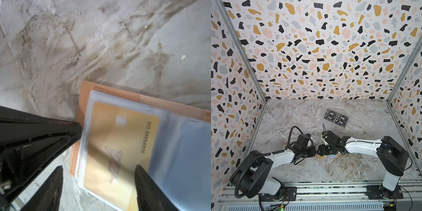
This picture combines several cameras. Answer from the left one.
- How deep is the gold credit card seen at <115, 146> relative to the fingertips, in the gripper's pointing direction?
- 0.6 inches
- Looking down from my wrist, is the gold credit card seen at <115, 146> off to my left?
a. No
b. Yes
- a.
